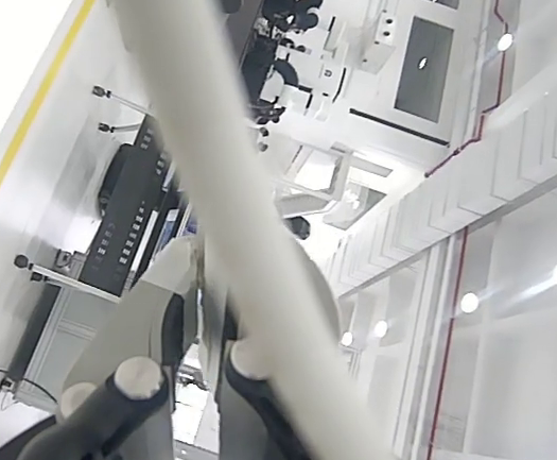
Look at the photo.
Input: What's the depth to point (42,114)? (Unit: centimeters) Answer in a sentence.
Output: In this image, the depth of point (42,114) is roughly 217.7 cm.
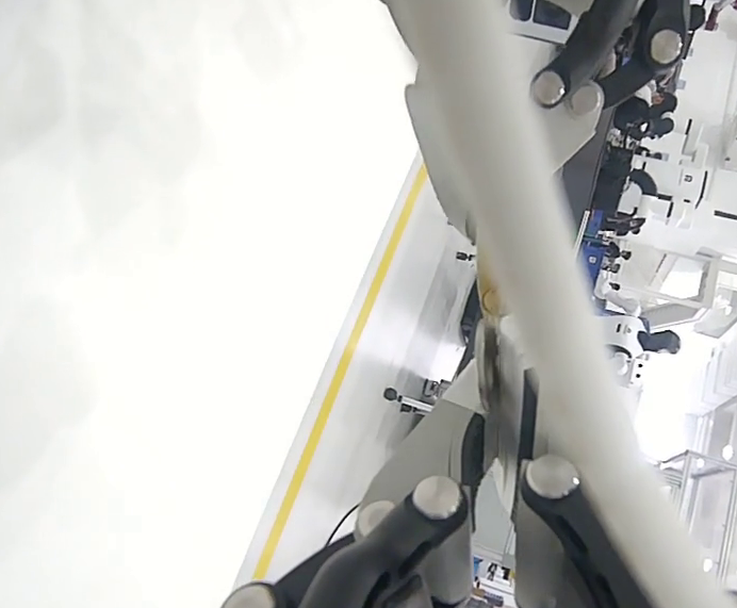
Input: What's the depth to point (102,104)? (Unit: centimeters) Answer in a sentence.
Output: In this image, the depth of point (102,104) is roughly 26.5 cm.
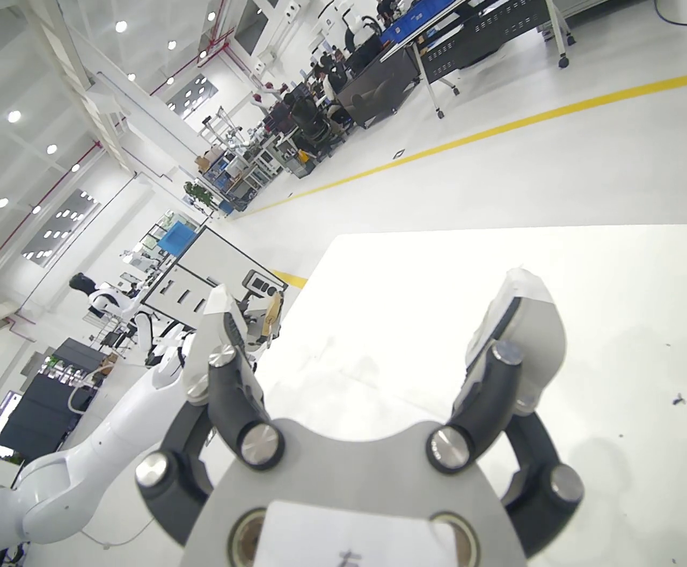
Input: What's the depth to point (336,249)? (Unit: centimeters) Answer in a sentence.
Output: In this image, the depth of point (336,249) is roughly 77.1 cm.
